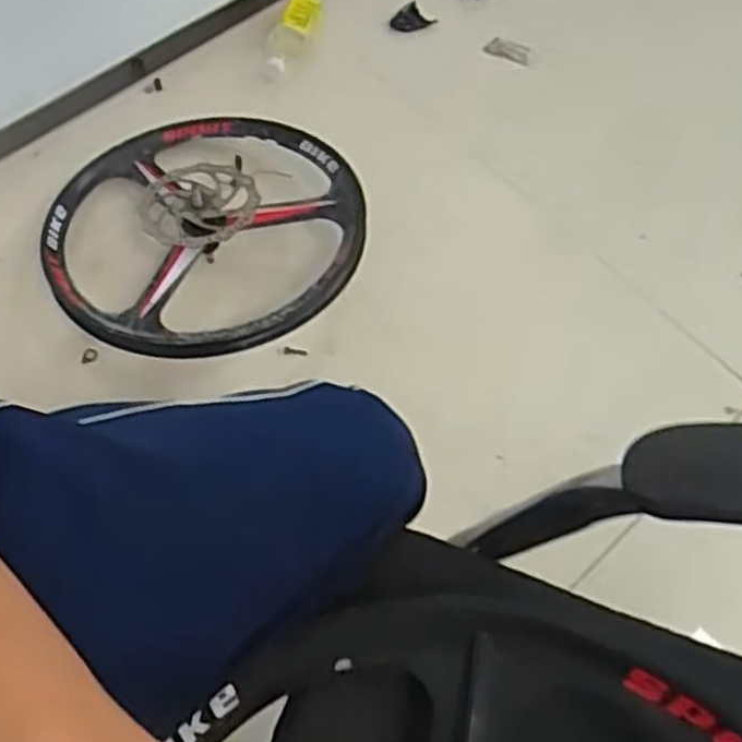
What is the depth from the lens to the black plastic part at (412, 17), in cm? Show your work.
Edges: (390, 30), (417, 3)
True size parallel to the image plane ~ 6.2 cm
Size in pixels = sqrt((417 - 390)**2 + (30 - 3)**2) = 38 px
Focal length ~ 850 px
Distance = focal length * true size / size in pixels = 850 * 6.2 / 38 = 138.7 cm
